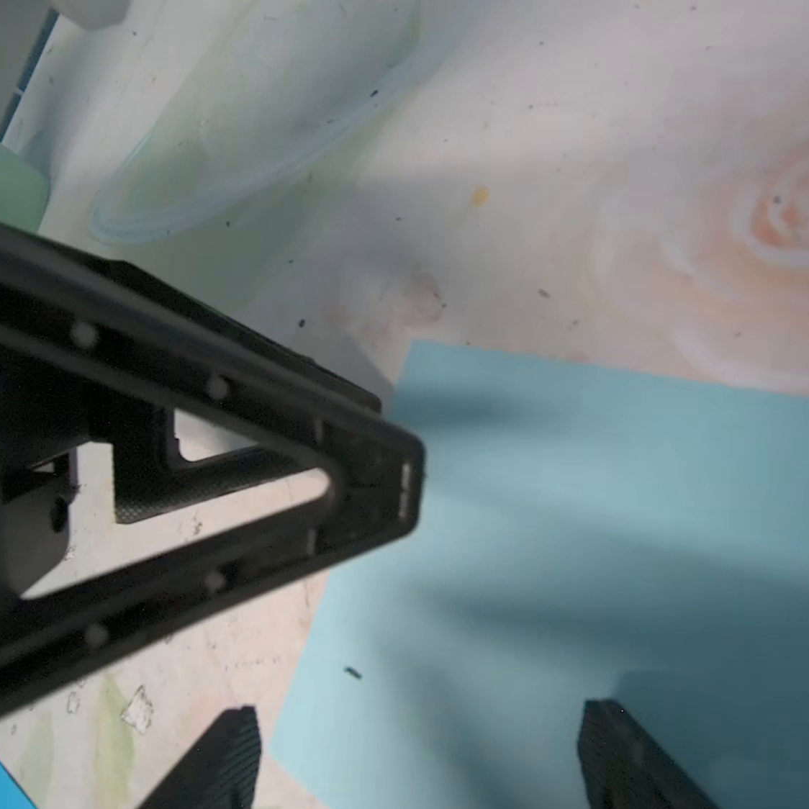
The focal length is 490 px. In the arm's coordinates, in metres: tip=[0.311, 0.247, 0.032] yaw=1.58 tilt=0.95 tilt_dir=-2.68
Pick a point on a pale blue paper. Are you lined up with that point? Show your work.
Pale blue paper: at (674, 547)
Spot straight below the gripper: (460, 711)
Gap right in the picture ≈ 0.049 m
Gap up in the picture ≈ 0.033 m
Picture right, in the arm's axes = (cos(yaw), sin(yaw)) = (cos(1.58), sin(1.58)) = (-0.009, 1.000)
Picture up, in the arm's axes = (-sin(yaw), cos(yaw)) = (-1.000, -0.009)
Move = gap right × picture right + gap up × picture up = 0.049 × (-0.009, 1.000) + 0.033 × (-1.000, -0.009) = (-0.033, 0.049) m
Goal = tip + move = (0.311, 0.247) + (-0.033, 0.049) = (0.278, 0.296) m
Length of the move = √((-0.033)² + 0.049²) = 0.059 m
Lined up (within 0.02 m)? 0.059 ≥ 0.02, so no
